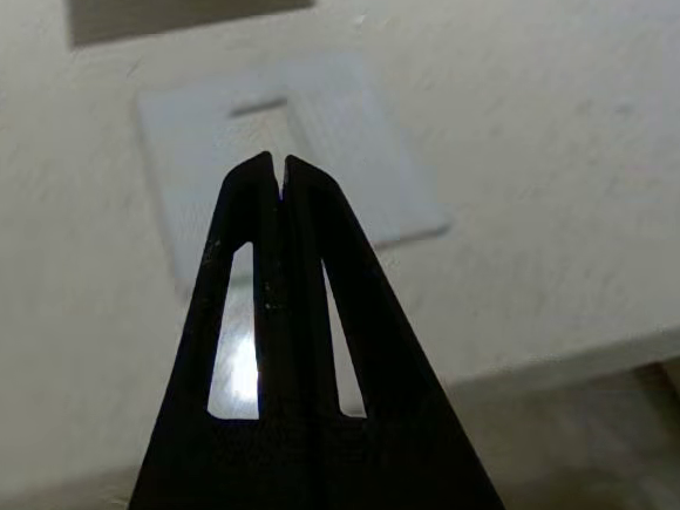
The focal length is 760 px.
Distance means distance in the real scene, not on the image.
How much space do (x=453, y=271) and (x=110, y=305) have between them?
0.149 meters

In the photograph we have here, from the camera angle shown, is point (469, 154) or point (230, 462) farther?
point (469, 154)

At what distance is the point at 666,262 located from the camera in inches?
14.12

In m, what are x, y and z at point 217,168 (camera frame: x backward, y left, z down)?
(-0.367, 0.060, -0.042)

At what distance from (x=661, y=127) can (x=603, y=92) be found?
0.032 meters

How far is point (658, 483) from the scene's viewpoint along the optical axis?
46.25 inches

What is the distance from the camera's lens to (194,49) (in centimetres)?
41.2

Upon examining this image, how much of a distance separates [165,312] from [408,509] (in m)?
0.260

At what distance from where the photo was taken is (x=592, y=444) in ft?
3.908

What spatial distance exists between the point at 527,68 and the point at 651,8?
0.276 feet

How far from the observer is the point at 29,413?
289mm

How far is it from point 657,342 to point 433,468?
0.941ft

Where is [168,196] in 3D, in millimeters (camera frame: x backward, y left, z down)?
(-356, 82, -28)

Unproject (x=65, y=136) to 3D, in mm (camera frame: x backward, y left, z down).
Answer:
(-372, 140, -60)

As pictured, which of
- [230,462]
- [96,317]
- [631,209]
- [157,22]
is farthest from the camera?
[157,22]

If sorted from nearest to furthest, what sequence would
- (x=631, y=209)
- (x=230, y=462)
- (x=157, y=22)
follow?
1. (x=230, y=462)
2. (x=631, y=209)
3. (x=157, y=22)

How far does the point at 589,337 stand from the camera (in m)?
0.335

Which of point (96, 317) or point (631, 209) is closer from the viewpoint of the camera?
point (96, 317)

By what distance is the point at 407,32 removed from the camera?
427 mm

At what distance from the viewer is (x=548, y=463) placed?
1169 mm

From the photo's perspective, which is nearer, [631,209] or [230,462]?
[230,462]

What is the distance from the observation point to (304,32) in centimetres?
42.4

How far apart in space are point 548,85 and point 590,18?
5.8cm
